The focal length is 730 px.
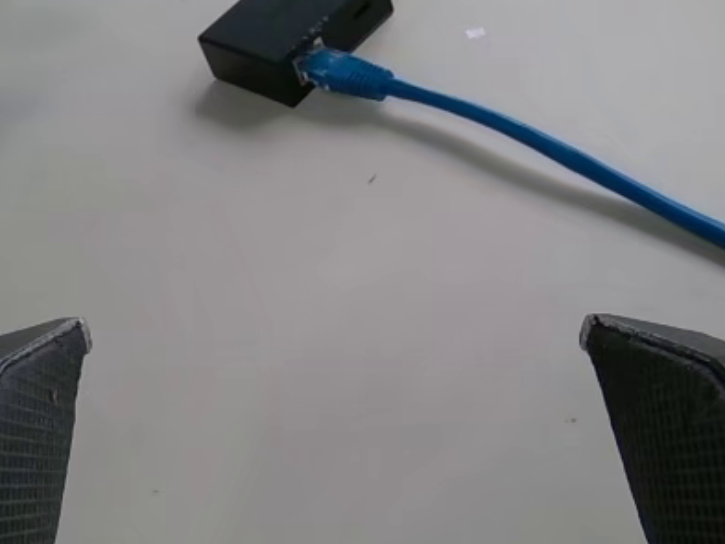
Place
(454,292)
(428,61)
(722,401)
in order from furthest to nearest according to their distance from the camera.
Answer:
(428,61), (454,292), (722,401)

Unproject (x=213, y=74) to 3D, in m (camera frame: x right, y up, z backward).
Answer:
(-0.057, 0.076, -0.277)

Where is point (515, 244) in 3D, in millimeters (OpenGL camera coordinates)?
(38, 7, -189)

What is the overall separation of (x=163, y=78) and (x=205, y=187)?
0.241 ft

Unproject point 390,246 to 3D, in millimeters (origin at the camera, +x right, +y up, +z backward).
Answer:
(7, 7, -199)

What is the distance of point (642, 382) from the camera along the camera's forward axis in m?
0.090

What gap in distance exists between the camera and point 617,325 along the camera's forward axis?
96 millimetres

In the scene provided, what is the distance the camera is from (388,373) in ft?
0.563

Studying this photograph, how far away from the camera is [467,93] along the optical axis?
9.08 inches

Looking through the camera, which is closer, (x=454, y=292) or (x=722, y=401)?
(x=722, y=401)

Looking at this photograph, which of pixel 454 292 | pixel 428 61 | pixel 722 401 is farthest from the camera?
pixel 428 61

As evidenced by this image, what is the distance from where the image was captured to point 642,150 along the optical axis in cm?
19.7

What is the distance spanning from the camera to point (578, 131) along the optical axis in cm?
20.7

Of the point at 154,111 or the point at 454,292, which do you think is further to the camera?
the point at 154,111

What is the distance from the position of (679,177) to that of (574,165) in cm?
2.5

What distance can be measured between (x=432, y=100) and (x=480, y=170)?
0.031m

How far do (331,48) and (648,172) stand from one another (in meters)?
0.111

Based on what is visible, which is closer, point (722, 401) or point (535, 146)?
point (722, 401)

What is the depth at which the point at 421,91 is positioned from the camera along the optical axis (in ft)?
0.743

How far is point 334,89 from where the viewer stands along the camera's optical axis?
24.7 cm

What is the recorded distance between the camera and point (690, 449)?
0.264 ft

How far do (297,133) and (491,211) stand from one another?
76 millimetres

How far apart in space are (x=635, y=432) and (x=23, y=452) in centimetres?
7.2
